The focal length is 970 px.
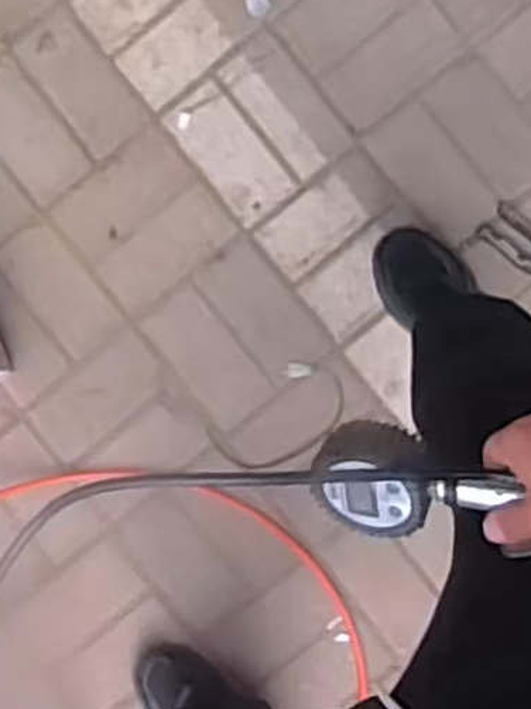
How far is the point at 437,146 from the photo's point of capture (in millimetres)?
1374

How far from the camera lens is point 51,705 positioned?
1.277 m

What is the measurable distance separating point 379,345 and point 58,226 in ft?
1.522

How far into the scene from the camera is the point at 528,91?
1.395 metres

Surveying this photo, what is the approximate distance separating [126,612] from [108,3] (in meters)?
0.818

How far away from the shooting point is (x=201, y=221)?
52.39 inches

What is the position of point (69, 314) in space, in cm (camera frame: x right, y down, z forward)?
(-26.9, -5.4, 132.3)

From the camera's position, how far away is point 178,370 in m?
1.323

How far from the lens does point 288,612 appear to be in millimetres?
1311

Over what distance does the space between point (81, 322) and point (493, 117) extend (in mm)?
618

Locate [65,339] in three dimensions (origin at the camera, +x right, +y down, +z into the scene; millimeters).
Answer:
(-275, -19, 1321)

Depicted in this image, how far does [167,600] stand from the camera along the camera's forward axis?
129.3cm

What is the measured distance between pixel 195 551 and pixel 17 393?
32.7 cm

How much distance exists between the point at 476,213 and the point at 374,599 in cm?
54.8

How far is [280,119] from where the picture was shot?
4.427 ft

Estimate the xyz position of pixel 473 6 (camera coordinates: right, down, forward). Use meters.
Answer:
(0.271, -0.457, 1.396)

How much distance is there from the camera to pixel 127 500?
130.0 cm

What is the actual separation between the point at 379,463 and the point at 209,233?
80.9 cm
